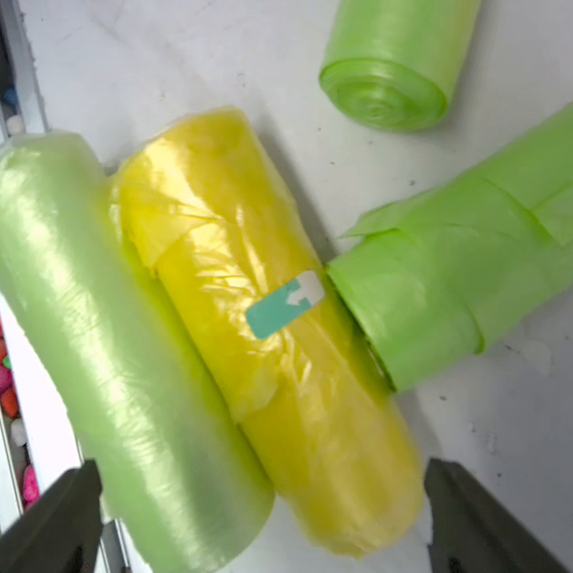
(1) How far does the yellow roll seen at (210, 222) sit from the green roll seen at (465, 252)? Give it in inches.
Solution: approx 3.1 in
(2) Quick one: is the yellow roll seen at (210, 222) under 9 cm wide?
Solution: Yep
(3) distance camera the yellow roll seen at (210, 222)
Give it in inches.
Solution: It's 5.5 in away.
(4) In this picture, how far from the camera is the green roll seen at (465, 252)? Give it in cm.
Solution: The green roll seen at (465, 252) sits about 13.6 cm away.
